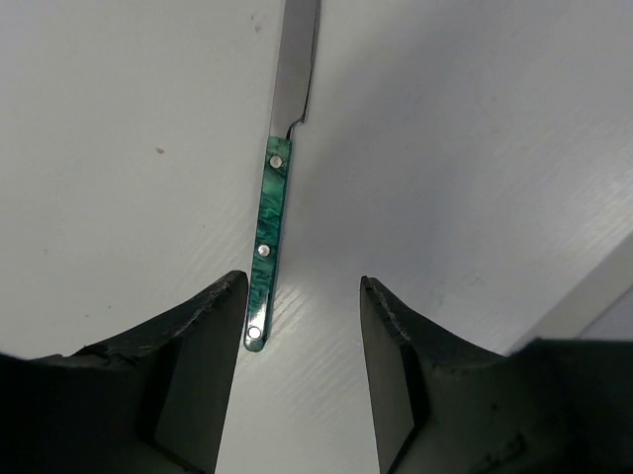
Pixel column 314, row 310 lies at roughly 0.214 m from the camera.
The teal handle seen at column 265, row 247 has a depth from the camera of 0.204 m.
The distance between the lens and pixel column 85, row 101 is 0.208 m.
